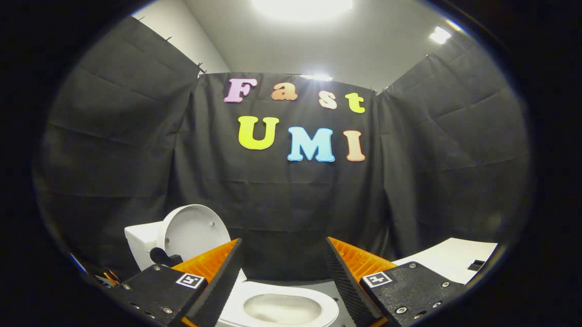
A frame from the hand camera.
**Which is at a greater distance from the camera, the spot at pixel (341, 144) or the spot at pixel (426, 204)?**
The spot at pixel (341, 144).

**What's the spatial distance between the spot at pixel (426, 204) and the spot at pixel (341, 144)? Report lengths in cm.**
Approximately 85 centimeters.

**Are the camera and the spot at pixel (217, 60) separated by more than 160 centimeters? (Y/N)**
Y.

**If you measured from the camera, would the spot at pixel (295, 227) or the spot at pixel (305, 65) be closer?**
The spot at pixel (295, 227).

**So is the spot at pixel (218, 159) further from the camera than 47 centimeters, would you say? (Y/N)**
Y.

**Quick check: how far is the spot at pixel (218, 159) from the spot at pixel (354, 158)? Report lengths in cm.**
Approximately 107 centimeters.

